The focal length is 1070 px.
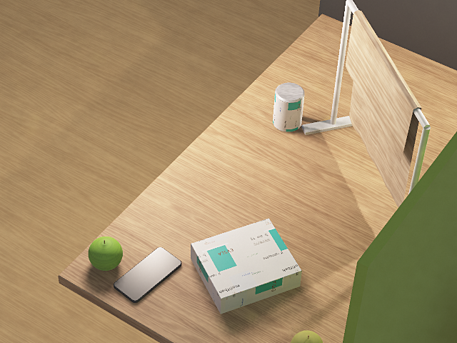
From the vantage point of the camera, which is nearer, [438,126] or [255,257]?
[255,257]

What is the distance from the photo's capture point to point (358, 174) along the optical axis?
262.4cm

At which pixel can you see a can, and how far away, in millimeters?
(288,107), 2654 millimeters

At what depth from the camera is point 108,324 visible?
306.5 centimetres

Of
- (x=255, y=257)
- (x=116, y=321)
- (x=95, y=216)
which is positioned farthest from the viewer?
(x=95, y=216)

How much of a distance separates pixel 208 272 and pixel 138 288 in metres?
0.161

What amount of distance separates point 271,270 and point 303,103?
0.523 meters

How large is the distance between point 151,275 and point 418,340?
24.77 inches

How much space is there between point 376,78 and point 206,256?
543 mm

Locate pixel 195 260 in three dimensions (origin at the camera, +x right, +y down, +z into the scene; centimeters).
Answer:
(-7.4, 19.9, 239.1)

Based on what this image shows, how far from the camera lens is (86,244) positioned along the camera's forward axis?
326.9 cm

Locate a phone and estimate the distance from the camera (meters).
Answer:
(147, 274), 2.381 meters

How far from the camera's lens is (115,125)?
363.5 centimetres

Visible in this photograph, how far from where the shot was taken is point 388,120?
2333mm

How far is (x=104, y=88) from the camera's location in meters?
3.764

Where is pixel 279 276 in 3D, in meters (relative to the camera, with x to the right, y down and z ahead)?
(0.111, 0.228, 2.327)

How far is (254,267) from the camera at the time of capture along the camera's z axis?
7.684ft

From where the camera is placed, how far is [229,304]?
2.308m

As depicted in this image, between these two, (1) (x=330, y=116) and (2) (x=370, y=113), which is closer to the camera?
(2) (x=370, y=113)
